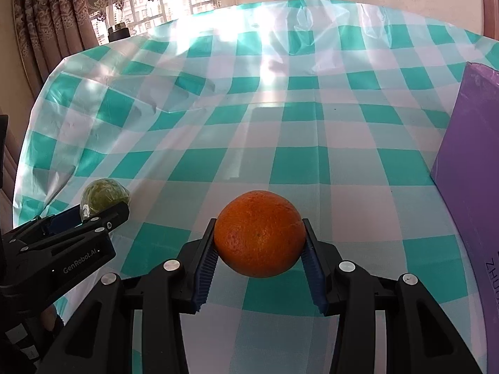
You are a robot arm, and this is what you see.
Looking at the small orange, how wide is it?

1.7 in

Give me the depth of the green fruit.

6.1 in

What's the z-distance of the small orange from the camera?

3.6 in

